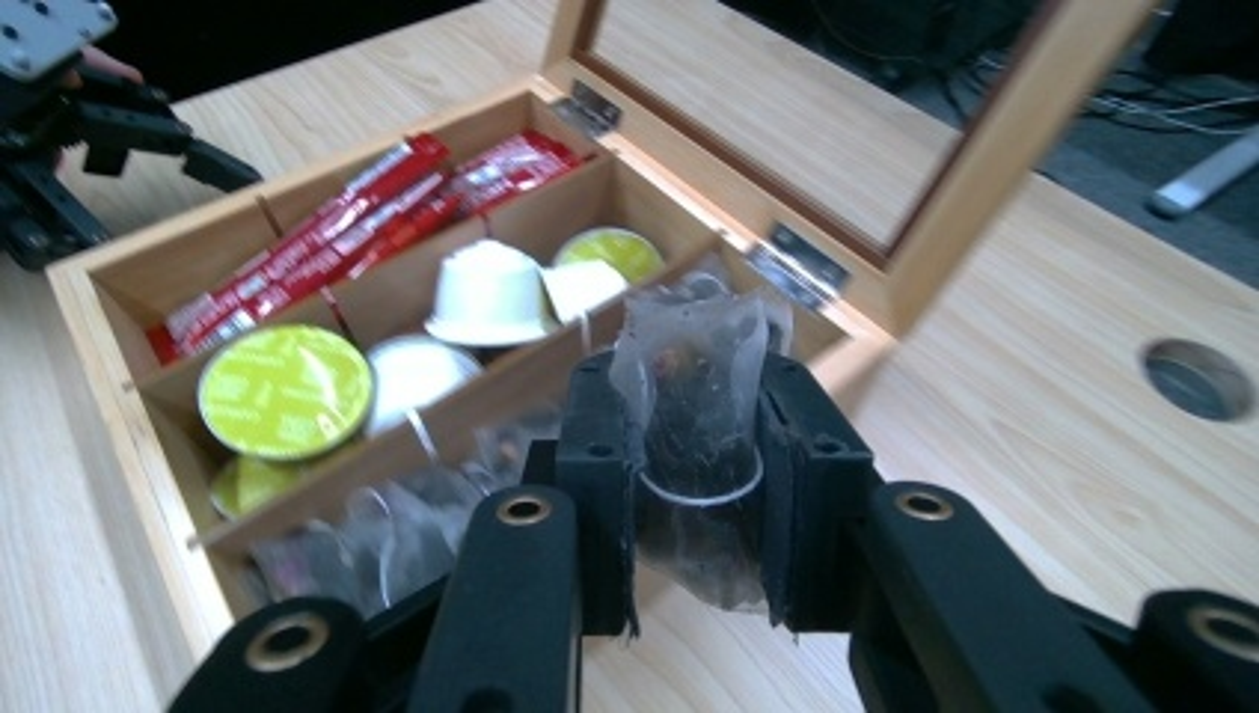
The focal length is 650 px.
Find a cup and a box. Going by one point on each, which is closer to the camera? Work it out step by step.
Cup: at (491, 298), depth ≈ 24.8 cm
Box: at (669, 182), depth ≈ 28.0 cm
Compare the depths: 24.8 < 28.0
Answer: cup
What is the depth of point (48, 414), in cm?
29.5
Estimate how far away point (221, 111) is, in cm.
43.9
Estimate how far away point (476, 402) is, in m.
0.222
